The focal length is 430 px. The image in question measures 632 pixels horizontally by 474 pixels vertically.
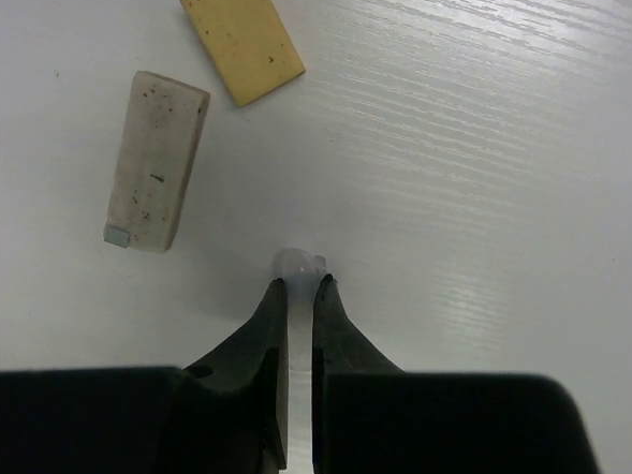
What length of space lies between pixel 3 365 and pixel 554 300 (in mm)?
213

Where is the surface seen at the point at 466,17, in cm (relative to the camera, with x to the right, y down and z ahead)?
(4.4, -6.5, 12.4)

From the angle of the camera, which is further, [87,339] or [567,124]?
[87,339]

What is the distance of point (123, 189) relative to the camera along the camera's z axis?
0.429ft

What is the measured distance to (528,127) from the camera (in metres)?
0.134

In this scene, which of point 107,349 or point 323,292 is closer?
point 323,292

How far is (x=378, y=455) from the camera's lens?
0.029 meters

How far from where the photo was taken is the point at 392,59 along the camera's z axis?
0.128m

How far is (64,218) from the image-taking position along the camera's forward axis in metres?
0.146

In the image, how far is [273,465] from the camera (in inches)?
2.53

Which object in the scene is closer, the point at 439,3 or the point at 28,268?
the point at 439,3

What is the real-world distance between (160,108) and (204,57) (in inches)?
0.84

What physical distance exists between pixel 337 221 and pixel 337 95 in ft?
0.134

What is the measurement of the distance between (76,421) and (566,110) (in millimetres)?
150

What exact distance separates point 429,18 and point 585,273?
104 mm

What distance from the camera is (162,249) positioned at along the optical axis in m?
0.138

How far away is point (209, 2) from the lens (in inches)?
4.43

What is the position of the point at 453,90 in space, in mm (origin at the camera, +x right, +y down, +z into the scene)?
(43, -46, 131)

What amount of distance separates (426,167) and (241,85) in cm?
6.4

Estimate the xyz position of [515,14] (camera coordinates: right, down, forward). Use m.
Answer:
(0.059, -0.066, 0.123)

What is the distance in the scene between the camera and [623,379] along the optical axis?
0.543ft
